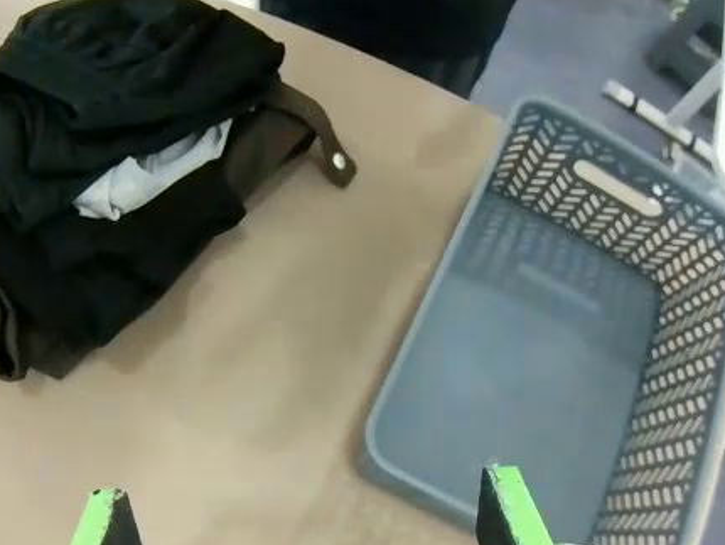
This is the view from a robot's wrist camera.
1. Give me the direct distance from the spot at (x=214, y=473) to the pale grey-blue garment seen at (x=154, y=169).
21.8 centimeters.
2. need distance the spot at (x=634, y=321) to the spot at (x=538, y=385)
12.2 centimeters.
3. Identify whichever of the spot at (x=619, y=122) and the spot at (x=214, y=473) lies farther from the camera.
The spot at (x=619, y=122).
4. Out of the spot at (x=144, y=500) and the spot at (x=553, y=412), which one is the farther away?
The spot at (x=553, y=412).
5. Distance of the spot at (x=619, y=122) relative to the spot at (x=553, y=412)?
165.3 centimeters.
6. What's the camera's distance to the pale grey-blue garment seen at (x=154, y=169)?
37.8 centimeters.
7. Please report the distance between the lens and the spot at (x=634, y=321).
52.2 centimeters.
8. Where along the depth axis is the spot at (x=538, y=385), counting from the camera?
48.2 centimeters.
